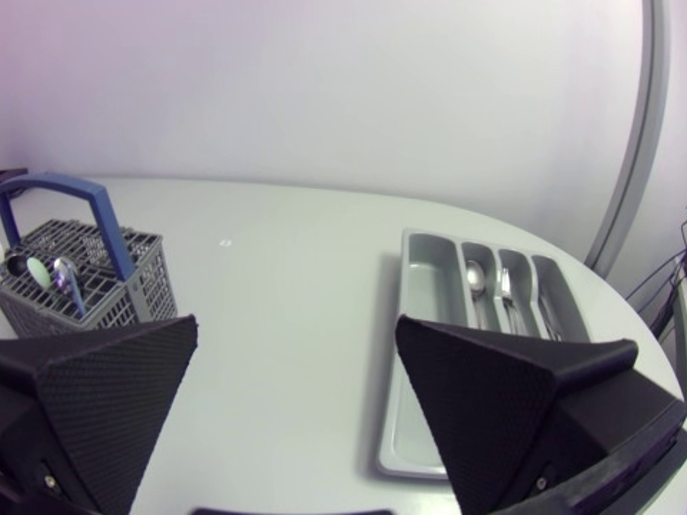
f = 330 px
**Depth of the surface at column 59, row 52 from the viewer?**
0.509 m

**What is the depth value of the surface at column 118, row 295?**
0.241 m

**Is the gap between the camera and the surface at column 417, row 49 smaller than 0.8 m? Answer yes or no.**
yes

**Can you estimate how far the surface at column 541, row 185 is from the surface at column 118, row 295?**
0.901 m

